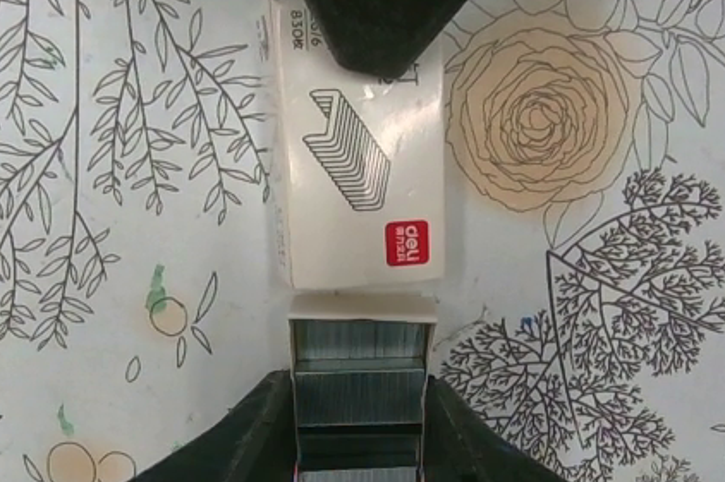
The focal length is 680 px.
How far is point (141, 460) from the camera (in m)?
0.153
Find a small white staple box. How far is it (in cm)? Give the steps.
Pixel: (358, 162)
Edges: (277, 144), (442, 138)
Apparent span = √((442 - 277)² + (144 - 138)²) = 165 px
Real span ≈ 3.0 cm
Distance = focal length · real span / apparent span = 680 · 3.0 / 165 = 12.4 cm
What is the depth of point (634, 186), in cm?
14.6
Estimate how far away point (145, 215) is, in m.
0.138
